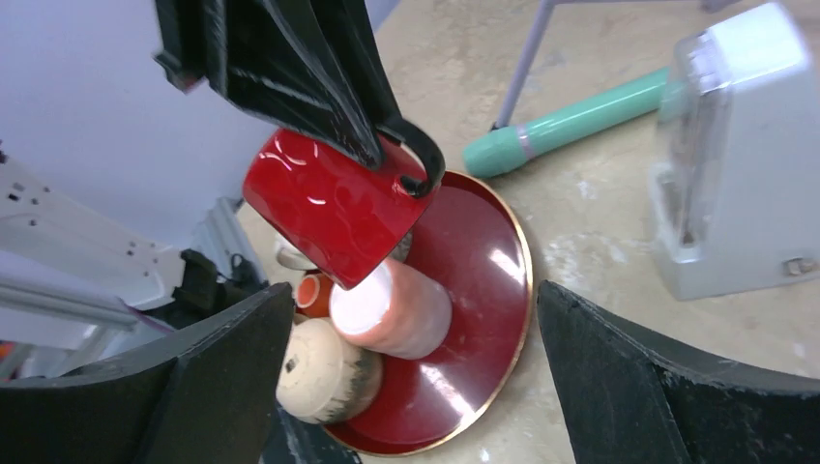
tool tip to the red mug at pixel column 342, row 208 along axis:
74 mm
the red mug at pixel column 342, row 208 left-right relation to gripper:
left
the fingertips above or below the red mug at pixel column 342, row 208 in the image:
below
